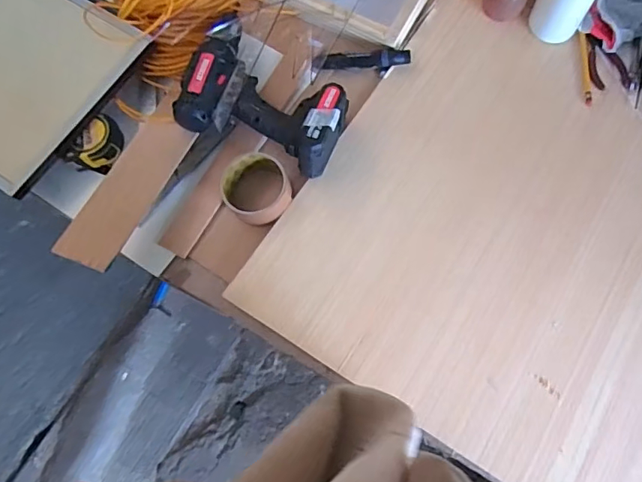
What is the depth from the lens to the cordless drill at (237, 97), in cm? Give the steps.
Edges: (188, 63), (340, 136)
Actual span parallel to the image plane: about 21.8 cm
Span in the image = sqrt((340 - 188)^2 + (136 - 63)^2) = 169 px
Focal length: about 500 px
Distance from the camera = focal length * actual span / span in the image = 500 * 21.8 / 169 = 64.5 cm
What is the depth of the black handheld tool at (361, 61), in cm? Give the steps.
Edges: (312, 67), (411, 57)
Actual span parallel to the image plane: about 13.9 cm
Span in the image = sqrt((411 - 312)^2 + (67 - 57)^2) = 100 px
Distance from the camera = focal length * actual span / span in the image = 500 * 13.9 / 100 = 69.5 cm
